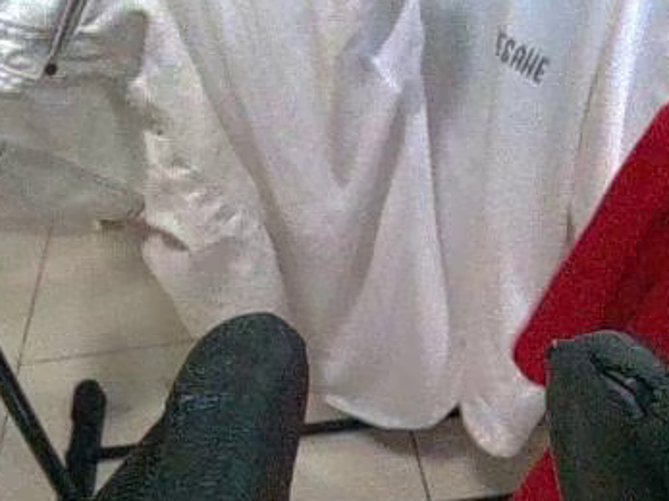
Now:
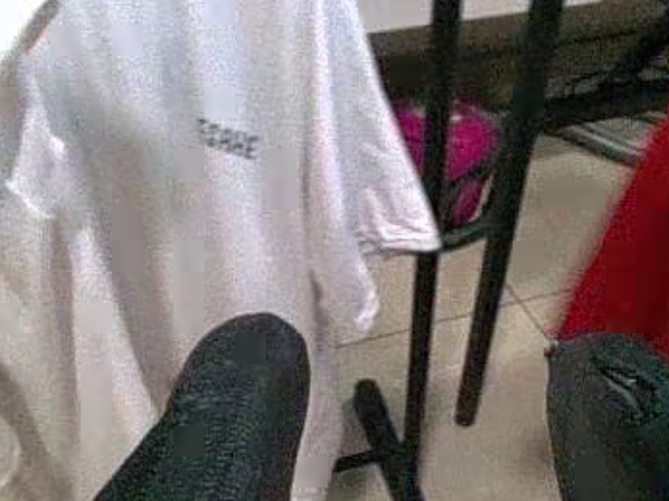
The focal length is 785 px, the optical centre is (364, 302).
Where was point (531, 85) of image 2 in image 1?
out of view
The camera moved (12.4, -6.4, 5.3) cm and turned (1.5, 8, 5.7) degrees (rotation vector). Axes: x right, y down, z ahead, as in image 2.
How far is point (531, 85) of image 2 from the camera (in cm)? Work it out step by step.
In image 1: out of view, so can't triangulate
Depth by eye ≈ 74.5 cm
